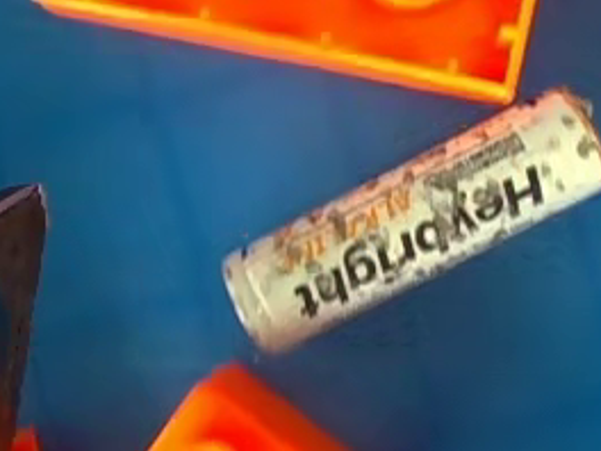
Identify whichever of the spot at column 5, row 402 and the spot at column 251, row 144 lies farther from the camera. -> I'd go with the spot at column 251, row 144.
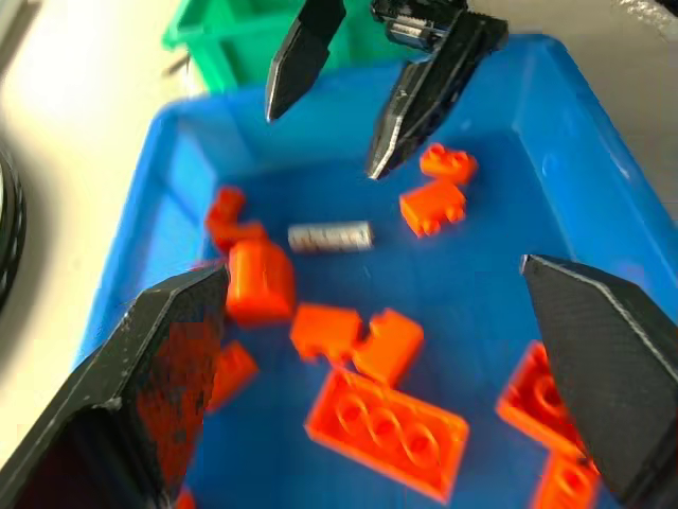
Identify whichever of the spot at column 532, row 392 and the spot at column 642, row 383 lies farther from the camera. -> I'd go with the spot at column 532, row 392.
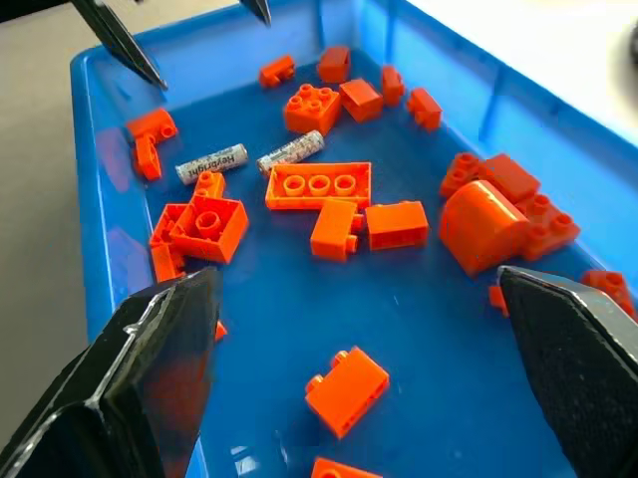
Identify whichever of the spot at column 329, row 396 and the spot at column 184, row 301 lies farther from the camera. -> I'd go with the spot at column 329, row 396.
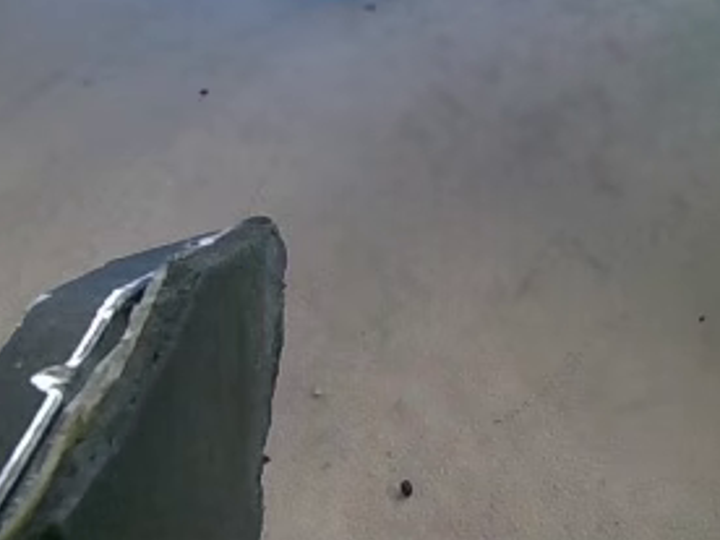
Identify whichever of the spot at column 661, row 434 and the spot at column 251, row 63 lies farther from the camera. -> I'd go with the spot at column 251, row 63.
